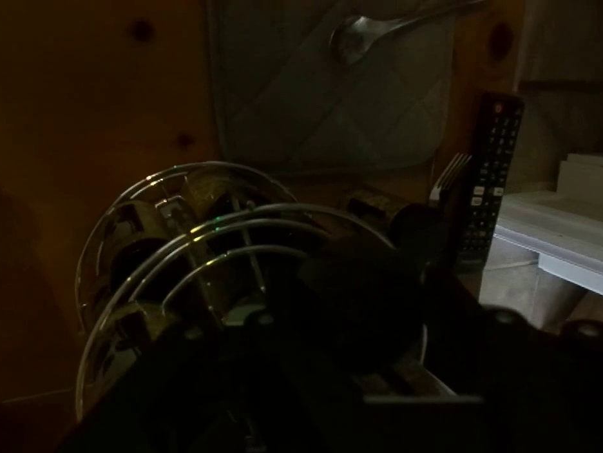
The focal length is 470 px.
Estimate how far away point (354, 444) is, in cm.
7.3
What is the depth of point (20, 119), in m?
0.307
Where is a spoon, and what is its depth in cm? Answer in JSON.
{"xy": [360, 30], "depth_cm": 35.0}
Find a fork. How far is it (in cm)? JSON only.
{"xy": [460, 160], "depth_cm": 42.7}
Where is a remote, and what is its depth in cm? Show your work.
Location: (477, 204)
Edge pixels: (462, 178), (504, 189)
Size in the image = √((504 − 462)² + (189 − 178)²) = 43 px
Physical size ≈ 4.2 cm
Distance = focal length × physical size ÷ size in the image = 470 × 4.2 ÷ 43 = 45.9 cm
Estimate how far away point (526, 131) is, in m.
1.563
